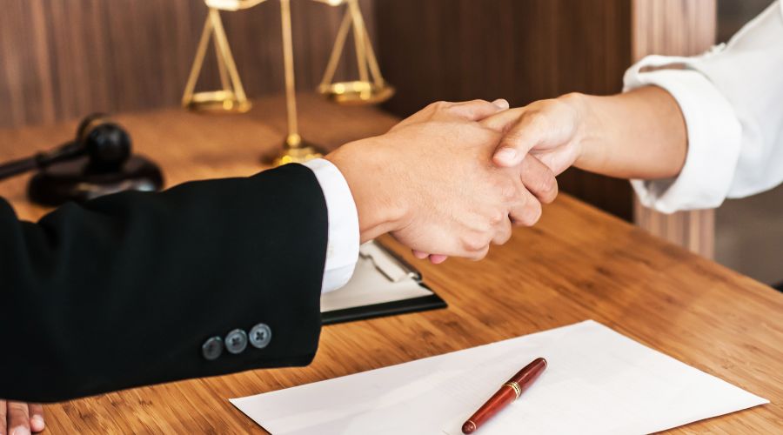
depth of the clipboard metal clip at (388, 263)
A rough figure will do. Write numbers in words.
=> One hundred sixty-one centimetres
Say which is more distant from the camera: the spot at pixel (630, 114) or the spot at pixel (209, 230).
=> The spot at pixel (630, 114)
The paper under clipboard at (378, 289) is less than 400 centimetres from camera, true?
=> Yes
How far does the spot at pixel (622, 217) lie from the point of view of this shot? A rough figure will do. Write numbers in words.
=> One hundred seventy-eight centimetres
